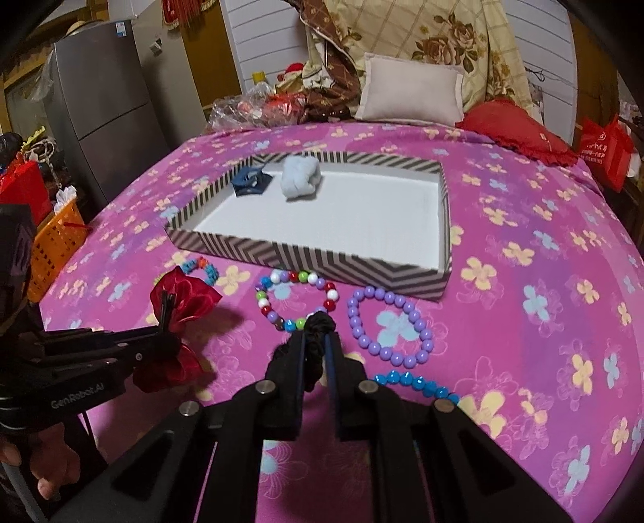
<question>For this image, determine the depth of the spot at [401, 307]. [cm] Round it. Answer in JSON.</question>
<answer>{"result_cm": 19}</answer>
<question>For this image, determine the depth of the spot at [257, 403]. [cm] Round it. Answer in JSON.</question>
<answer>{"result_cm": 7}</answer>
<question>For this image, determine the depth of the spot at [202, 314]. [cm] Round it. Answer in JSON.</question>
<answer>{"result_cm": 17}</answer>
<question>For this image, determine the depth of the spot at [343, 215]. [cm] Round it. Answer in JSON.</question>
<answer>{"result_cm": 29}</answer>
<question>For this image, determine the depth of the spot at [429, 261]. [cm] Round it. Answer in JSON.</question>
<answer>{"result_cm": 22}</answer>
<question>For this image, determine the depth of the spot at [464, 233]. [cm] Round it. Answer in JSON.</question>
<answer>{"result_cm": 24}</answer>
